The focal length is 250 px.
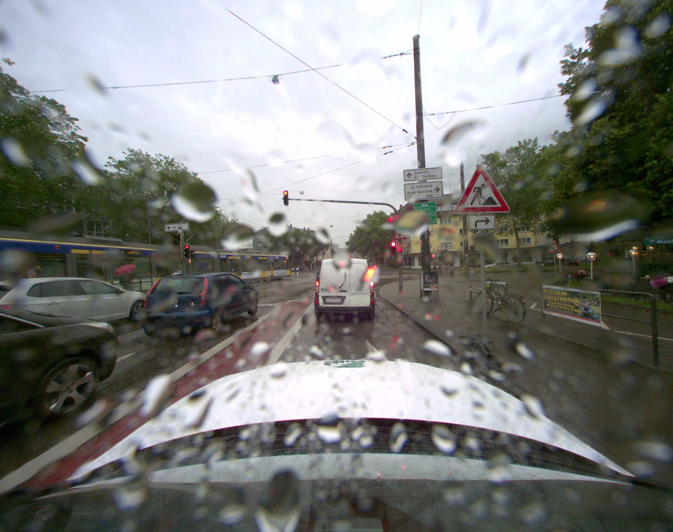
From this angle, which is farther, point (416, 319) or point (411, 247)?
point (411, 247)

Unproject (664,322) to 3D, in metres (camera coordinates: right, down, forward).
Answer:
(9.54, 1.69, 7.42)

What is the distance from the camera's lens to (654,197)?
12103 mm

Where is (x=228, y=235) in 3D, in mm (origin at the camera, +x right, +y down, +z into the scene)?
(-33233, -8525, 74262)

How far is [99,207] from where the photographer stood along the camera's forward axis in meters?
36.7

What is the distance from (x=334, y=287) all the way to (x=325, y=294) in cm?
32

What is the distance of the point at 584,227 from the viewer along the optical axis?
16019 mm

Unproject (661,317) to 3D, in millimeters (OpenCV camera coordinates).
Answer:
(10208, 1668, 8034)

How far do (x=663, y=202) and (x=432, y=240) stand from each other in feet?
35.9

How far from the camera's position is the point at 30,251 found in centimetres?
979

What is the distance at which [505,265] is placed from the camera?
113 ft

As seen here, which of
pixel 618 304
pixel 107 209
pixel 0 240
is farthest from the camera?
pixel 107 209

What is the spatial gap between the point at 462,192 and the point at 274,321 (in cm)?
552

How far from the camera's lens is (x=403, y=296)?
40.6 feet

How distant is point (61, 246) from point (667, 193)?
87.7ft

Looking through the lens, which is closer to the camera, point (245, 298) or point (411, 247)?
point (245, 298)

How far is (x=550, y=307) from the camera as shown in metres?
5.37

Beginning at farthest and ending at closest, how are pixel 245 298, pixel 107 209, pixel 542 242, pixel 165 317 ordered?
pixel 542 242
pixel 107 209
pixel 245 298
pixel 165 317

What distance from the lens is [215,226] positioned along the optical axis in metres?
45.0

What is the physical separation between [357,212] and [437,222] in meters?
3.69

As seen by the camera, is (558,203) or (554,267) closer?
(558,203)

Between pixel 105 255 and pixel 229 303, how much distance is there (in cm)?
1093

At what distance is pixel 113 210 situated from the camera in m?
40.2
